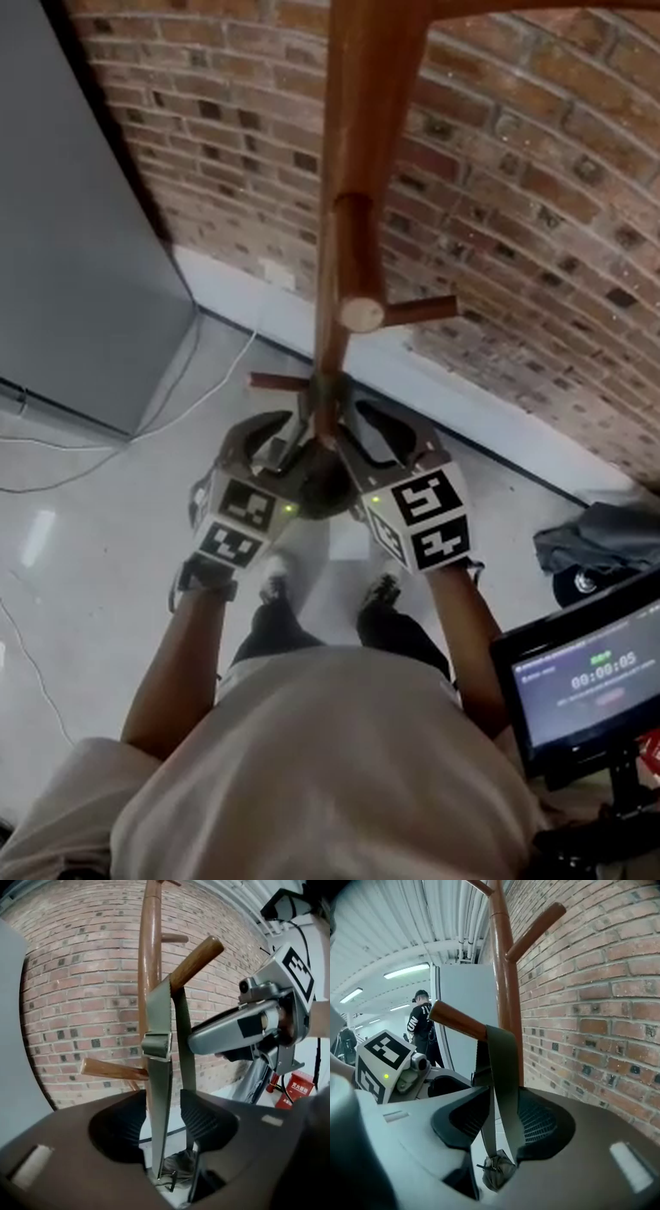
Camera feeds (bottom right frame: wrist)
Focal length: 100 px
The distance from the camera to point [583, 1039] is 28cm.
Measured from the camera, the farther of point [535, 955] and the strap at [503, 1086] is point [535, 955].
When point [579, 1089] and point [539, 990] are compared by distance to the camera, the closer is point [579, 1089].
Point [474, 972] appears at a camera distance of 59cm.
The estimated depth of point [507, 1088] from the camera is 10cm.
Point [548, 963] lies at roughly 33cm from the camera.
